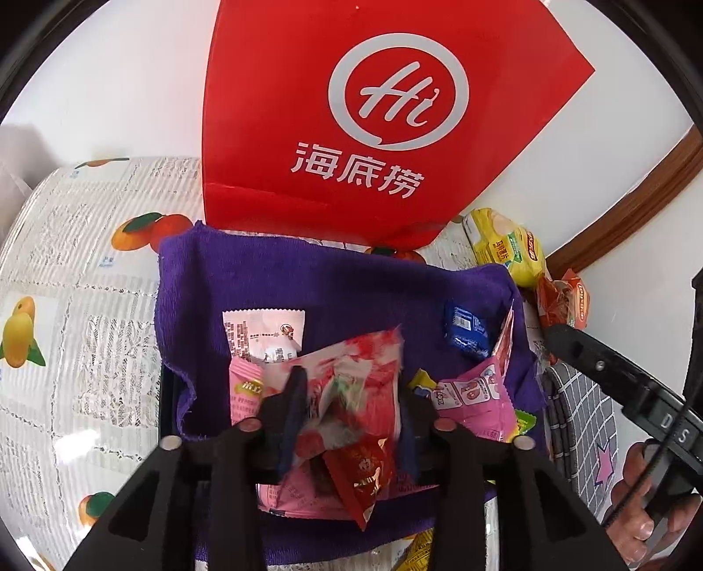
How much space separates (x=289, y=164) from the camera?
163 mm

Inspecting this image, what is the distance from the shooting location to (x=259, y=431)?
0.232ft

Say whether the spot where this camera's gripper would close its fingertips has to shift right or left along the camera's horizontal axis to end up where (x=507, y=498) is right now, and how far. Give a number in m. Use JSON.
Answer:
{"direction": "right", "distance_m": 0.043}

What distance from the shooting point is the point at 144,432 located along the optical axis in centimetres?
12.5

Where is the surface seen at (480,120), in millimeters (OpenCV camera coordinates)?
(88, -122, 131)

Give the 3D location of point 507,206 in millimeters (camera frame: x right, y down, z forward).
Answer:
(268, -165, 370)

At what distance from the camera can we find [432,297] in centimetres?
24.9

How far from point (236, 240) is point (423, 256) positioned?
0.21 meters

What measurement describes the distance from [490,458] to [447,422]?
0.061 feet

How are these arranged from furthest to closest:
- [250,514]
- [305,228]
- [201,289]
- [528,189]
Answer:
1. [528,189]
2. [305,228]
3. [201,289]
4. [250,514]

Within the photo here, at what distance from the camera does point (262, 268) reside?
187 mm

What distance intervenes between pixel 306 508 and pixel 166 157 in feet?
1.17

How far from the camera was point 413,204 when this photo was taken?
0.21 meters

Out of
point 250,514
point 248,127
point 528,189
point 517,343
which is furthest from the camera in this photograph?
point 528,189

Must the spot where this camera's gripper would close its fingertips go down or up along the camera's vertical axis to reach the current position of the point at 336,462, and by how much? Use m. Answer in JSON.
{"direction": "down", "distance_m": 0.040}

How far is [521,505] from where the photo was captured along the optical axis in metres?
0.04

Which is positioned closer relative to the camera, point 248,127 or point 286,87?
point 286,87

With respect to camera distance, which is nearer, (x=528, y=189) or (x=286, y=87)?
(x=286, y=87)

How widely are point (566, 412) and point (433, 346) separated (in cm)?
22.6

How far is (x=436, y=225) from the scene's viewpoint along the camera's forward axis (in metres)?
0.24

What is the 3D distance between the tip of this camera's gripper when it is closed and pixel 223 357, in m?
0.09

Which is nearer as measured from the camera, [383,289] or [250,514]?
[250,514]

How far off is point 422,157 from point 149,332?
9.05 inches

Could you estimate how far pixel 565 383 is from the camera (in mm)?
262

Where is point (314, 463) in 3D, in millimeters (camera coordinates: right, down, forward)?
(-15, 76, 113)

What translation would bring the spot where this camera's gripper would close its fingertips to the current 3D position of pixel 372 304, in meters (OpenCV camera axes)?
(0.022, -0.035, 0.098)

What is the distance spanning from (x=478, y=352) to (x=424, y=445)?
0.20 metres
